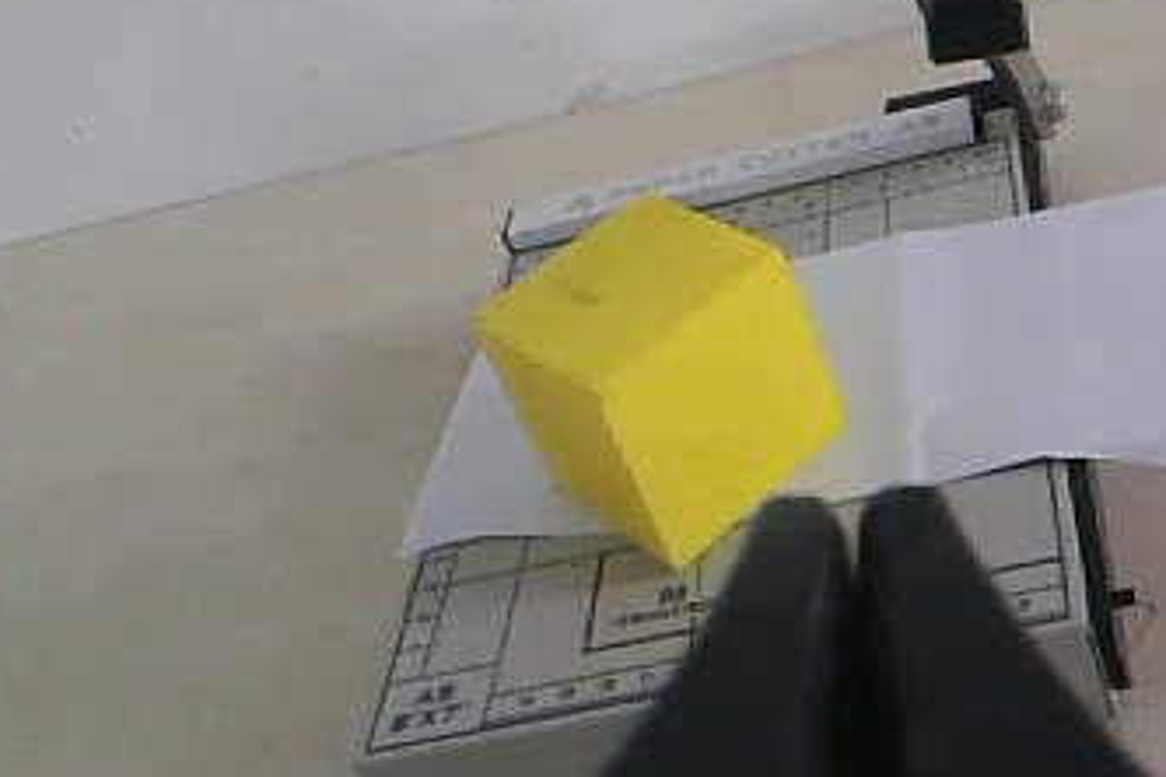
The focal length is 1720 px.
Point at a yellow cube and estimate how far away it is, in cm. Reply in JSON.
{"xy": [660, 365], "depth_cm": 40.7}
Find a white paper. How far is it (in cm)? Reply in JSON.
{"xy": [1010, 341], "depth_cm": 46.3}
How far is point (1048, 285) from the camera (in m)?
0.477
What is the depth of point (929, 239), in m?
0.513
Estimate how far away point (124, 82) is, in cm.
73.0
